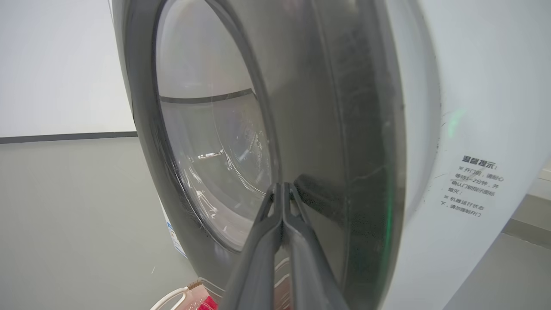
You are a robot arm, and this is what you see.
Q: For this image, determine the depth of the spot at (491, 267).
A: About 0.603 m from the camera.
